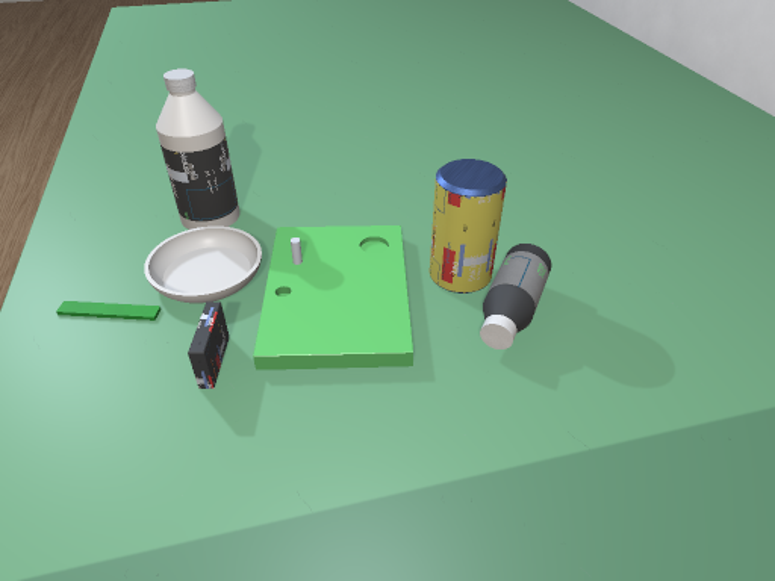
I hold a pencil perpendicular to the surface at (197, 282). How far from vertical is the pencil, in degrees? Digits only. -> 0
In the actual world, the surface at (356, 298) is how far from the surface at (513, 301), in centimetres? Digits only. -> 14.9
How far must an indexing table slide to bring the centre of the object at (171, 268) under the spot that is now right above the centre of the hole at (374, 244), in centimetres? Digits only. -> 17.9
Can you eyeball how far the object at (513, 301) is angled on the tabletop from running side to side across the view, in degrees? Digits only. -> 66
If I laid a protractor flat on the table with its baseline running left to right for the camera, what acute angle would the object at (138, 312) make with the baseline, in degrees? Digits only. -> 4
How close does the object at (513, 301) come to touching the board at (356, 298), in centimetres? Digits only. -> 6.1
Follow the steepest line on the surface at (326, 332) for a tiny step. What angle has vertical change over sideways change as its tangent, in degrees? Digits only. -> 0
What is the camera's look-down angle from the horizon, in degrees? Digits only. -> 41
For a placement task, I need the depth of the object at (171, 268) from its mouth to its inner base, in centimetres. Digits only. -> 1.9
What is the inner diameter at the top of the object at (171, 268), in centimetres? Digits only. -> 11.0
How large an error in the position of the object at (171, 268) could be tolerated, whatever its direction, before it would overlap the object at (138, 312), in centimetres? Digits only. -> 1.1
